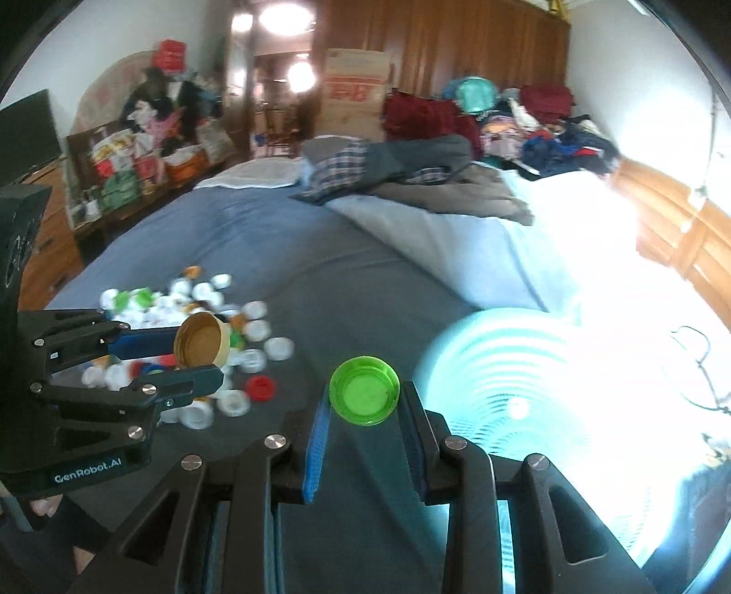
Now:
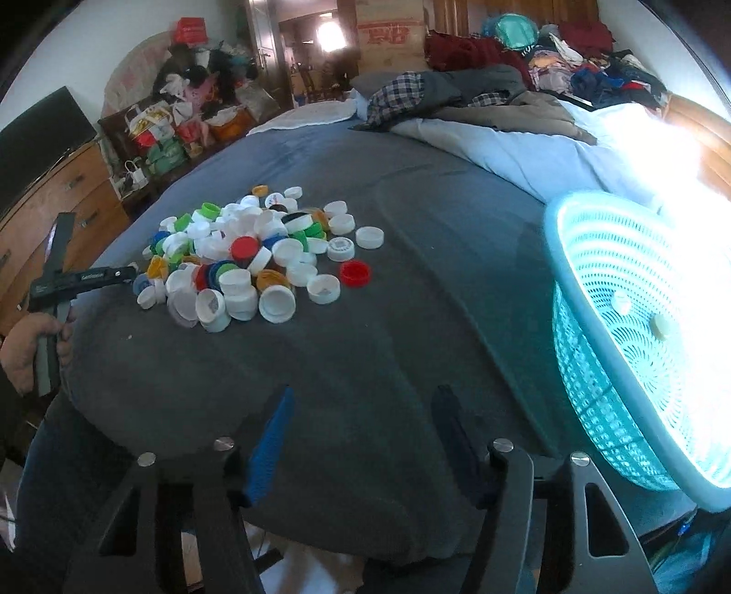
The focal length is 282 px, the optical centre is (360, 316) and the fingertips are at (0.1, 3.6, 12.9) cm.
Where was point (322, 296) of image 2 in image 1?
[231, 409]
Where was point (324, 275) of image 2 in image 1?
[234, 390]
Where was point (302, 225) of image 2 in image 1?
[220, 335]
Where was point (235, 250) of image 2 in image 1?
[161, 357]
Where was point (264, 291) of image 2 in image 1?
[184, 405]
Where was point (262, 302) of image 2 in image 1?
[182, 413]
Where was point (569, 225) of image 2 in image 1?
[462, 351]
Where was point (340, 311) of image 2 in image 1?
[244, 424]
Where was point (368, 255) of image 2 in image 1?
[276, 368]
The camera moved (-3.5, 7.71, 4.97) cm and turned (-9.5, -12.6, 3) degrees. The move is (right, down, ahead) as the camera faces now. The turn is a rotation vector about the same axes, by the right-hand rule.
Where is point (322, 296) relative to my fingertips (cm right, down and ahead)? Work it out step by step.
In image 1: (231, 409)
Lens distortion: too large to triangulate
Estimated depth ≈ 25.3 cm
Right of the camera = (x − centre x) × depth / focal length = (322 − 360) × 25.3 / 282 = -3.4 cm
Down from the camera = (y − centre y) × depth / focal length = (296 − 316) × 25.3 / 282 = -1.8 cm
Offset = (right, down, depth) − fingertips = (-3.4, -1.8, 25.3) − (0.1, 3.6, 12.9) = (-3.5, -5.4, 12.4) cm
If I closed now, would that point be between the fingertips? no
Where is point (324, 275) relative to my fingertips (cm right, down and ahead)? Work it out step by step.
In image 1: (234, 390)
Lens distortion: too large to triangulate
Estimated depth ≈ 26.7 cm
Right of the camera = (x − centre x) × depth / focal length = (324 − 360) × 26.7 / 282 = -3.4 cm
Down from the camera = (y − centre y) × depth / focal length = (275 − 316) × 26.7 / 282 = -3.9 cm
Offset = (right, down, depth) − fingertips = (-3.4, -3.9, 26.7) − (0.1, 3.6, 12.9) = (-3.5, -7.5, 13.8) cm
If I closed now, would that point be between the fingertips? no
